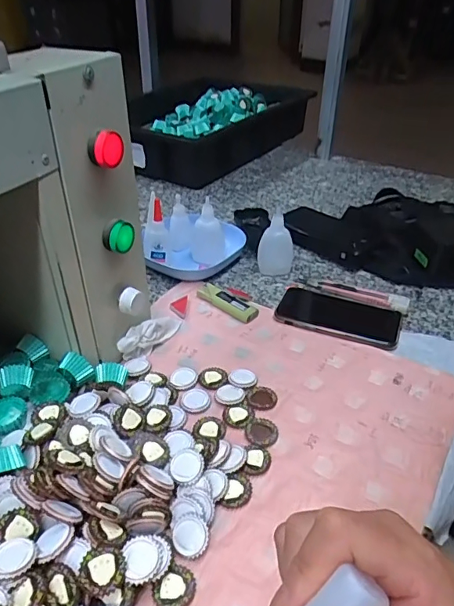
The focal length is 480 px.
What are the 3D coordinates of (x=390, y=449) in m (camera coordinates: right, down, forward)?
(0.142, 0.127, 0.416)

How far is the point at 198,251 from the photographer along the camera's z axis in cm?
67.6

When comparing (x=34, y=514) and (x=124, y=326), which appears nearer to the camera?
(x=34, y=514)

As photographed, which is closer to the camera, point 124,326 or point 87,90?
point 87,90

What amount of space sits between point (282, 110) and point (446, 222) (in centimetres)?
64.1

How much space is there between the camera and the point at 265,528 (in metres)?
0.36

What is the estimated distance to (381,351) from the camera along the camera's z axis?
0.52 m

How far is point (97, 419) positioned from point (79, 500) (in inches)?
3.18

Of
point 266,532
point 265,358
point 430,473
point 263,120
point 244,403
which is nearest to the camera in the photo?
point 266,532

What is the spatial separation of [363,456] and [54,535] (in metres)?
0.25

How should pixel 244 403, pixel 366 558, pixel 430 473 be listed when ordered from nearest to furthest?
pixel 366 558
pixel 430 473
pixel 244 403

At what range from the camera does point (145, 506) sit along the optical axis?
346 millimetres

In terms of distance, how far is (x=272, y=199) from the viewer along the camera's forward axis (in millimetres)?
853

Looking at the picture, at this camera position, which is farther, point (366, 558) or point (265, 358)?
point (265, 358)

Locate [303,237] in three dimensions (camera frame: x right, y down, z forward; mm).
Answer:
(110, -94, 690)

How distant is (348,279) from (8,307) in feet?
1.36

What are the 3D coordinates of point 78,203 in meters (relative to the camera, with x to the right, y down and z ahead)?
(-0.119, -0.080, 0.386)

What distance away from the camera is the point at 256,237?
29.82 inches

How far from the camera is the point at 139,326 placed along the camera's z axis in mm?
503

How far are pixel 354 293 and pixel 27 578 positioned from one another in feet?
1.48

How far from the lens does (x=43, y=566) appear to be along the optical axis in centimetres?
30.3

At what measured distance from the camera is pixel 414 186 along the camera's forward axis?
0.94 m

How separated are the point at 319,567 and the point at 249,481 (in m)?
0.21
